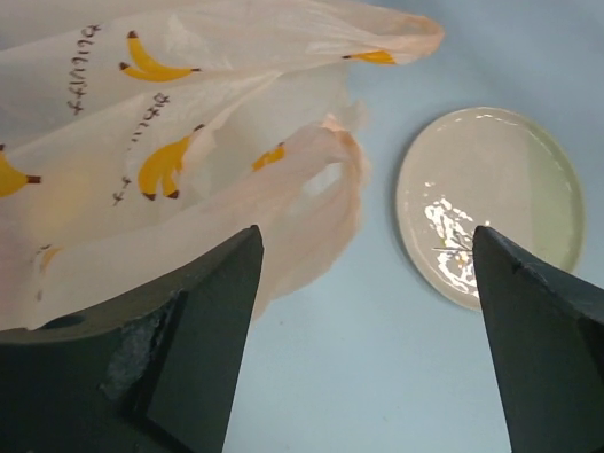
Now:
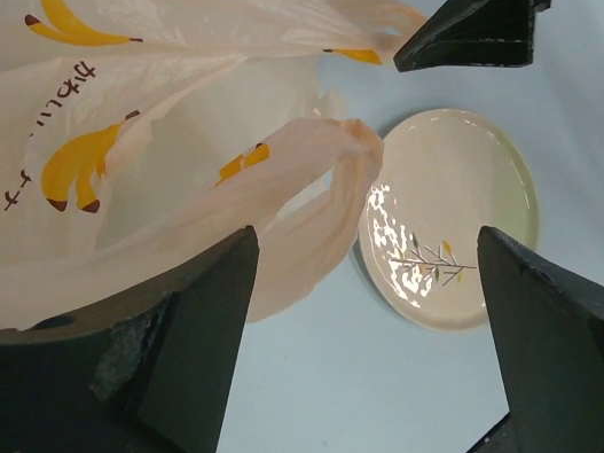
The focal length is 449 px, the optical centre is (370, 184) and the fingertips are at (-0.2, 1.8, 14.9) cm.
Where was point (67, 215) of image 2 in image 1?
[156, 202]
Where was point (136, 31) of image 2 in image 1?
[195, 63]
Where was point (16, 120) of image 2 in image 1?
[118, 140]
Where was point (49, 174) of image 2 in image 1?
[143, 176]
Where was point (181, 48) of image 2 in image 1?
[229, 72]
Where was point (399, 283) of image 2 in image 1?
[443, 270]
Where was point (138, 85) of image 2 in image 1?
[200, 105]
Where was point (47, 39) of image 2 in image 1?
[135, 79]
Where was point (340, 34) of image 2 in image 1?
[353, 40]
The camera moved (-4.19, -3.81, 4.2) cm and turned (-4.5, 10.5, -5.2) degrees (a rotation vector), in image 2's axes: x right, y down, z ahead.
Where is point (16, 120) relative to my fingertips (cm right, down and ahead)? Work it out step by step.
In image 1: (118, 140)
Lens distortion: small
Corrected for the turn = (118, 140) rotated by (4.5, -10.5, 5.2) degrees = (-1, 65)
Shift in y = 65 - 120 = -55 px
Pixels from centre = 65 - 184 = -119 px
Depth = (focal length · move down - pixels from centre · move ahead) / shift = (449 · (-3.81) - (-119) · 4.2) / (-55) = (-1710.69 - (-499.8)) / (-55) = -1210.89 / (-55) = 22.0 cm
Right of the camera ≈ -17.6 cm
Down from the camera ≈ -3.2 cm
From the fingertips = (right, down, depth) - fingertips = (-17.6, -3.2, 22.0) - (-0.2, 1.8, 14.9) = (-17.4, -5.0, 7.1) cm
Between the fingers? no
